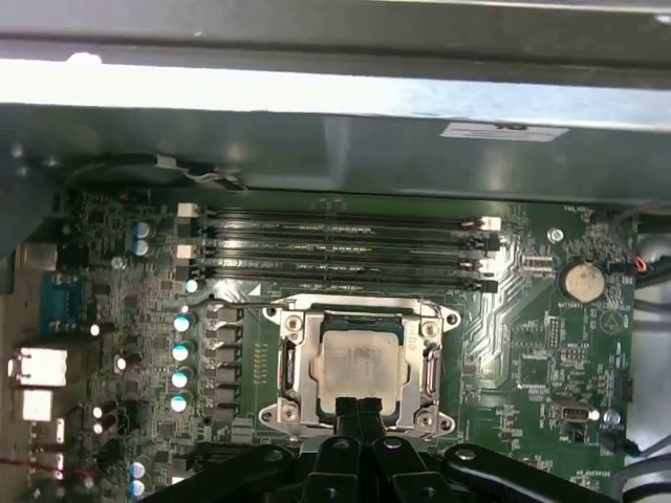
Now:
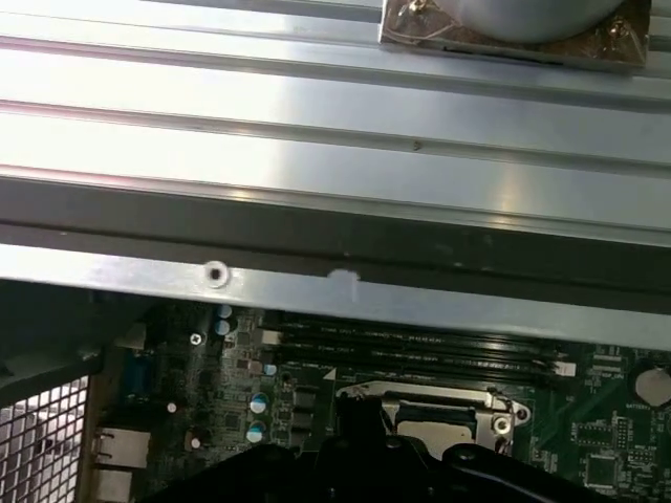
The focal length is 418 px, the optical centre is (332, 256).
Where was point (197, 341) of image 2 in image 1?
[119, 264]
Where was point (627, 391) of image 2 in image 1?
[558, 290]
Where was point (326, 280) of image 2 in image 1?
[65, 65]
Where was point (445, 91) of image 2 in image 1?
out of view
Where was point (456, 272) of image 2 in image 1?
[203, 47]
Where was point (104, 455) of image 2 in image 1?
[23, 375]
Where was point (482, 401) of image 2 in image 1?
[410, 309]
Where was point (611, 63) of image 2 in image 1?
out of view
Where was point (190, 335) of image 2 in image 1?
[111, 260]
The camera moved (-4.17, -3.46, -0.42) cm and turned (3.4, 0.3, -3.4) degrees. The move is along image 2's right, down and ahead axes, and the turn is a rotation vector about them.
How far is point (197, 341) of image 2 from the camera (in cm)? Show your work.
Match in image 1: (119, 264)
Lens distortion: small
With the camera's turn undone = (119, 264) rotated by (-3.4, -0.3, 3.4) degrees = (115, 276)
Disparity in x = 115 - 197 = -82 px
Pixels from centre = 115 - 332 = -217 px
Depth = (focal length × move right - pixels from centre × move ahead) / disparity = (418 × (-4.17) - (-217) × (-0.42)) / (-82) = (-1743.06 - 91.14) / (-82) = -1834.2 / (-82) = 22.4 cm
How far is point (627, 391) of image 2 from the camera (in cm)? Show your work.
Match in image 1: (558, 290)
Lens distortion: small
With the camera's turn undone = (558, 290) rotated by (-3.4, -0.3, 3.4) degrees = (554, 328)
Disparity in x = 554 - 627 = -73 px
Pixels from centre = 554 - 332 = 222 px
Depth = (focal length × move right - pixels from centre × move ahead) / disparity = (418 × (-4.17) - 222 × (-0.42)) / (-73) = (-1743.06 - (-93.24)) / (-73) = -1649.82 / (-73) = 22.6 cm
